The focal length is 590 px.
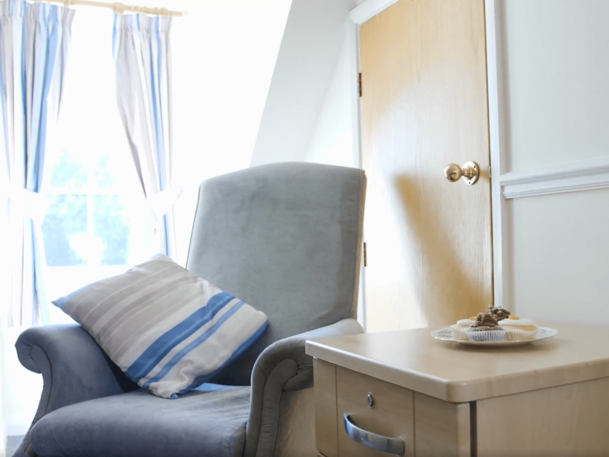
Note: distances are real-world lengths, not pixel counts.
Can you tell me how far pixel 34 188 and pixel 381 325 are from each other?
1.65 m

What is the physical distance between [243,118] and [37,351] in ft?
6.19

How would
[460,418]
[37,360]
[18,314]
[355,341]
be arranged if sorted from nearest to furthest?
[460,418] → [355,341] → [37,360] → [18,314]

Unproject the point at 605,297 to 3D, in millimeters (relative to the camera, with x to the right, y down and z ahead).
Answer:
(616, 141, 1202)

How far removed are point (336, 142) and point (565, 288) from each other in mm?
1253

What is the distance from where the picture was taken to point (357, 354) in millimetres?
906

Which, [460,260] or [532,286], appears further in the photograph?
[460,260]

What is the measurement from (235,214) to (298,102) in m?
0.72

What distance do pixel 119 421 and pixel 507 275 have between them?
0.98m

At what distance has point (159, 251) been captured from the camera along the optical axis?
9.22 ft

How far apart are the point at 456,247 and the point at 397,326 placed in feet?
1.38

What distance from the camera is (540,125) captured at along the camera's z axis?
1380mm

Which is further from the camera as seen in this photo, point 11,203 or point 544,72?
point 11,203

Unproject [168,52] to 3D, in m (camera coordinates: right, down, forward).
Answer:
(-0.65, -0.85, 2.86)

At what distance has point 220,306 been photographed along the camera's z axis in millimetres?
1692

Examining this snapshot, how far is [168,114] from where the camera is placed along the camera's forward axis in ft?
9.39

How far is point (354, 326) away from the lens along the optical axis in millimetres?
1583

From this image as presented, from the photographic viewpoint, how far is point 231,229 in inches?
76.1

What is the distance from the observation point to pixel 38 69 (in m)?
2.63

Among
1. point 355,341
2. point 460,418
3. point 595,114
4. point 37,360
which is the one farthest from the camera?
point 37,360

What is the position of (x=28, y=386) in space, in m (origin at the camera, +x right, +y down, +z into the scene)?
(-1.28, 0.73, 2.75)

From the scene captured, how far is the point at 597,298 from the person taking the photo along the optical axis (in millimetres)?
1219
